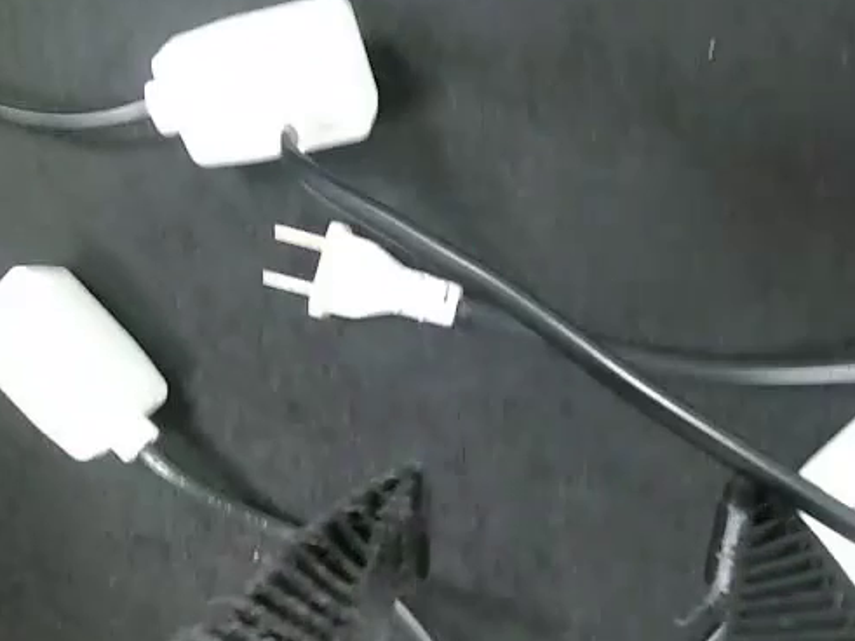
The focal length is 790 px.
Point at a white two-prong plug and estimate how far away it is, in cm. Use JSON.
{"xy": [363, 288], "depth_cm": 21.1}
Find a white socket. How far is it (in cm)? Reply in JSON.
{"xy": [265, 79], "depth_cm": 19.1}
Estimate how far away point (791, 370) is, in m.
0.208
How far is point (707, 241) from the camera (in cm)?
20.6
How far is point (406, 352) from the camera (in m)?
0.220
